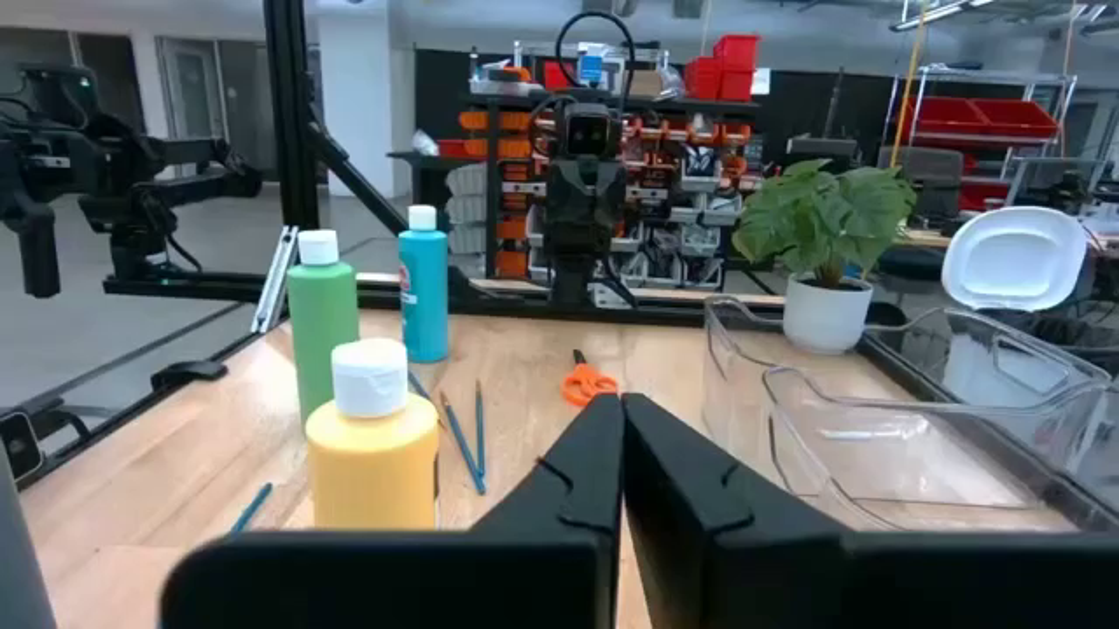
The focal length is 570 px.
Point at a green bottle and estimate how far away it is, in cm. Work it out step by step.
Position in the image: (324, 278)
Endpoints: (292, 327), (358, 323)
Span in pixels = √((358 − 292)² + (327 − 323)²) = 66 px
Physical span ≈ 4.8 cm
Depth = focal length × physical span / span in pixels = 570 × 4.8 / 66 = 41.5 cm
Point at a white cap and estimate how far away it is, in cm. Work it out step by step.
Position in the image: (368, 360)
Endpoints: (369, 339), (369, 416)
Span in pixels = 416 − 339 = 77 px
Physical span ≈ 3.0 cm
Depth = focal length × physical span / span in pixels = 570 × 3.0 / 77 = 22.2 cm
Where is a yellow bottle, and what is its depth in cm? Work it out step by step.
Position in the image: (371, 428)
Endpoints: (306, 434), (436, 434)
Span in pixels = 436 − 306 = 130 px
Physical span ≈ 4.7 cm
Depth = focal length × physical span / span in pixels = 570 × 4.7 / 130 = 20.6 cm
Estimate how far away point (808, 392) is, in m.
0.37
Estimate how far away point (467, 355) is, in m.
0.63
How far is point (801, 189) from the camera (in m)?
0.62
